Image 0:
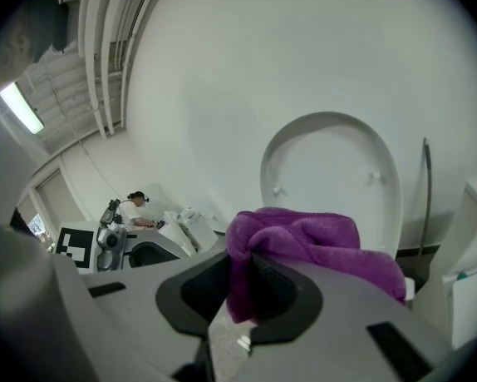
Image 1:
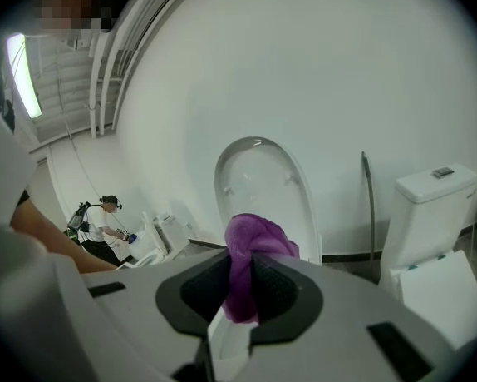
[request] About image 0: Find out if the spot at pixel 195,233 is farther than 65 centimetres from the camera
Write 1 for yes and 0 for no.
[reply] 1
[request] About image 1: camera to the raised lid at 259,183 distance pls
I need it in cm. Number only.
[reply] 46.8
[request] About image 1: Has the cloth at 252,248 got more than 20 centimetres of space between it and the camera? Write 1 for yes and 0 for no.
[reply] 0
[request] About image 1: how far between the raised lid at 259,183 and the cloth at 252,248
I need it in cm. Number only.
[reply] 38.2
